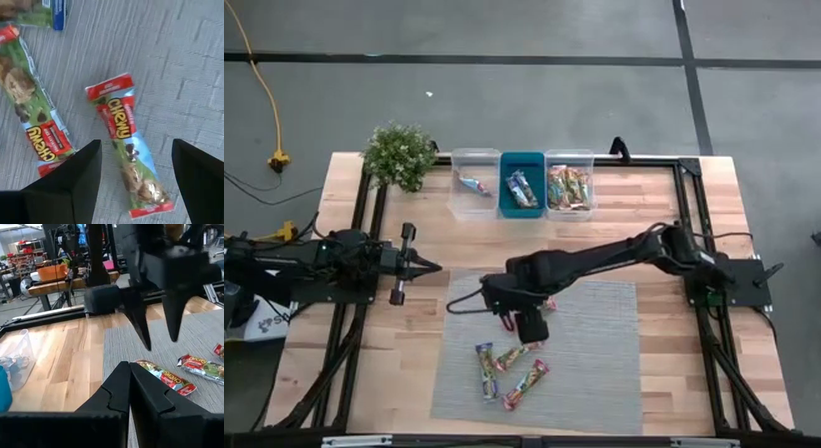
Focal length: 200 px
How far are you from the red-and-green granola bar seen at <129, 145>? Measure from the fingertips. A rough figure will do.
0.06 m in a straight line.
